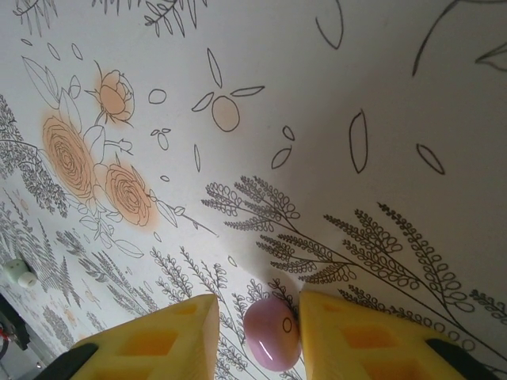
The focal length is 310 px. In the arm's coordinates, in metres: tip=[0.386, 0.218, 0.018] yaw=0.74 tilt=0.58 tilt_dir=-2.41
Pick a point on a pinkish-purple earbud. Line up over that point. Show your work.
Pinkish-purple earbud: pixel (272, 336)
Where the gripper would land: (259, 307)
Error right in the picture ≈ 0.008 m
Error up in the picture ≈ -0.003 m
Picture right, in the arm's axes = (cos(yaw), sin(yaw)) = (cos(0.74), sin(0.74)) = (0.738, 0.674)
Picture up, in the arm's axes = (-sin(yaw), cos(yaw)) = (-0.674, 0.738)
Move = error right · picture right + error up · picture up = 0.008 · (0.738, 0.674) + (-0.003) · (-0.674, 0.738) = (0.008, 0.003) m
Goal = tip + move = (0.386, 0.218) + (0.008, 0.003) = (0.394, 0.221) m
Length of the move = √(0.008² + 0.003²) = 0.009 m
Lined up already (within 0.02 m)? 0.009 < 0.02, so yes
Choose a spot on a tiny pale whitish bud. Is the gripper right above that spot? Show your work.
Tiny pale whitish bud: pixel (116, 146)
Where the gripper would land: (259, 307)
Error right in the picture ≈ -0.066 m
Error up in the picture ≈ 0.039 m
Picture right, in the arm's axes = (cos(yaw), sin(yaw)) = (cos(0.74), sin(0.74)) = (0.738, 0.674)
Picture up, in the arm's axes = (-sin(yaw), cos(yaw)) = (-0.674, 0.738)
Move = error right · picture right + error up · picture up = -0.066 · (0.738, 0.674) + 0.039 · (-0.674, 0.738) = (-0.075, -0.016) m
Goal = tip + move = (0.386, 0.218) + (-0.075, -0.016) = (0.311, 0.202) m
Length of the move = √((-0.075)² + (-0.016)²) = 0.077 m
Lined up (within 0.02 m)? 0.077 ≥ 0.02, so no
